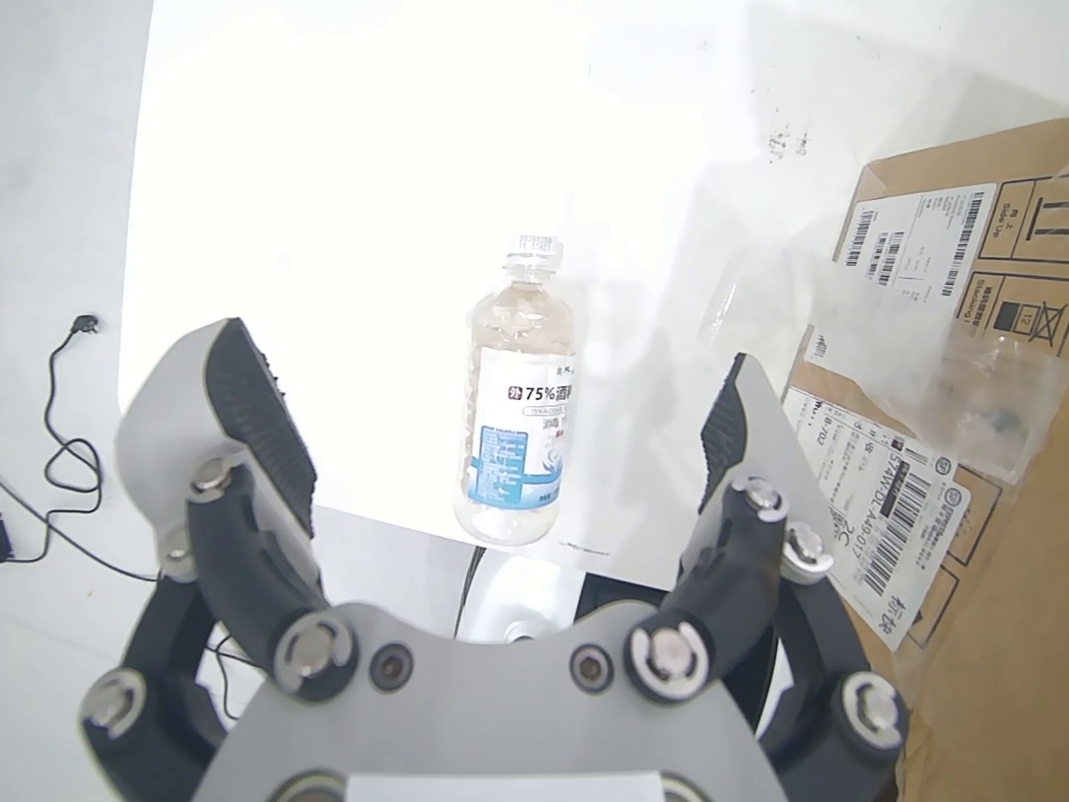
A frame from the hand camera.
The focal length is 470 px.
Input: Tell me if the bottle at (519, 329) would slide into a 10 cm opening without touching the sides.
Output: Yes.
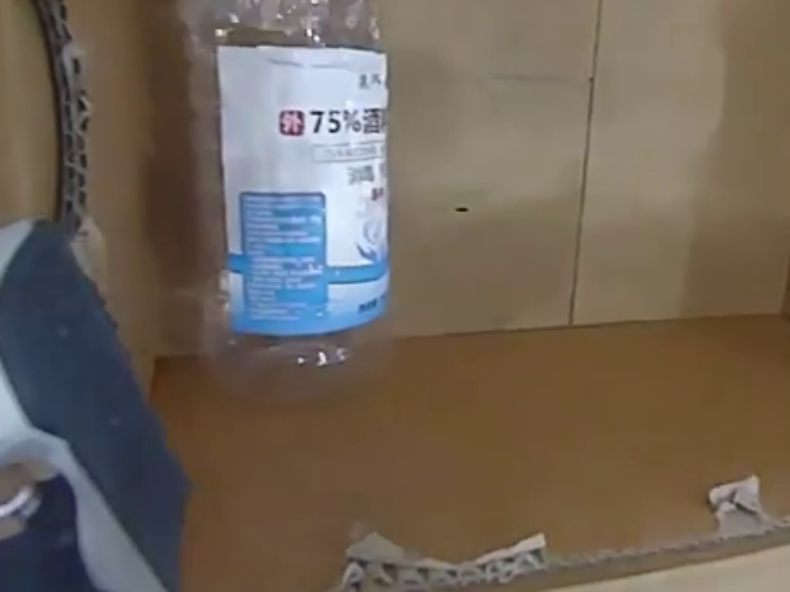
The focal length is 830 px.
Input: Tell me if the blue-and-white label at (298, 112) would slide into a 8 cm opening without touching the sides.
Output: Yes.
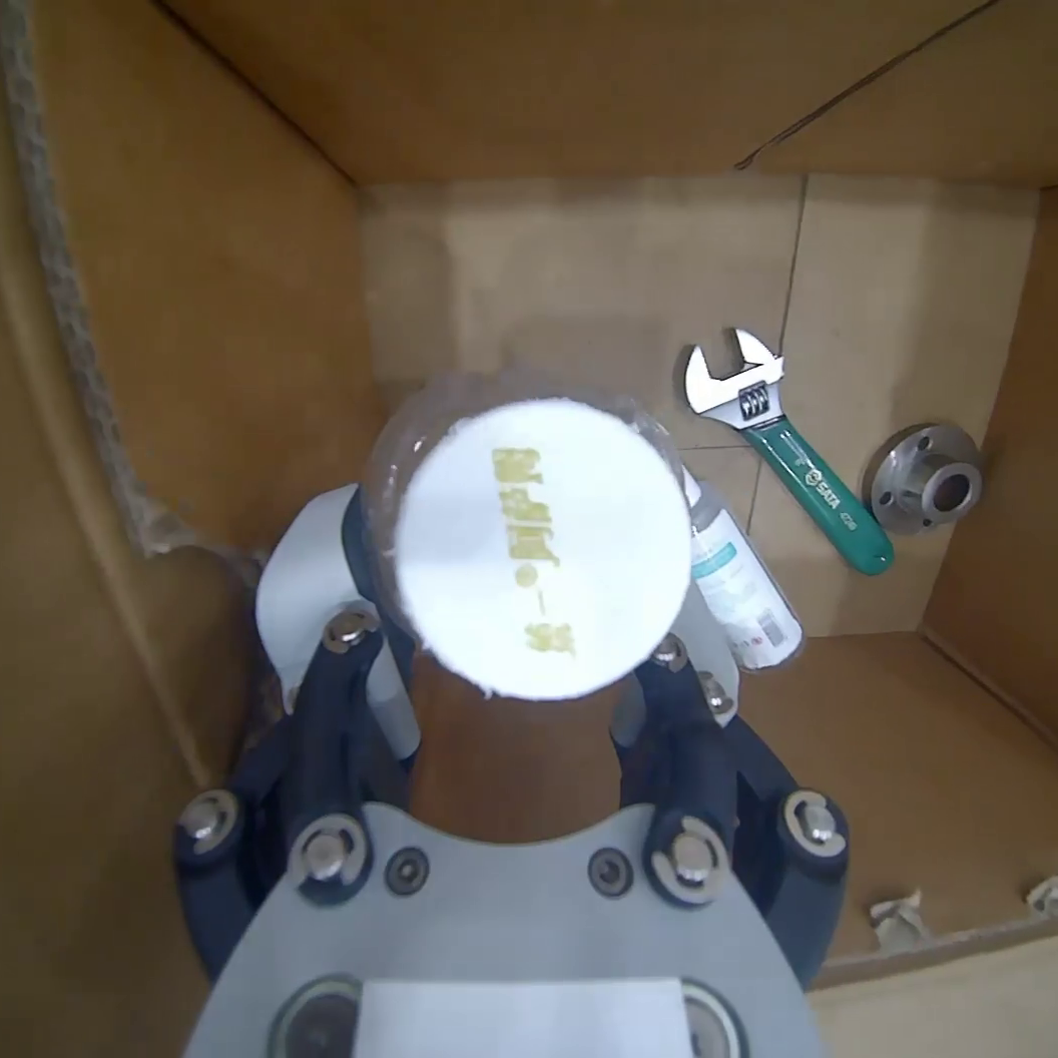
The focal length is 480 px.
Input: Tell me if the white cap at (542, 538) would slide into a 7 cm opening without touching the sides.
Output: Yes.
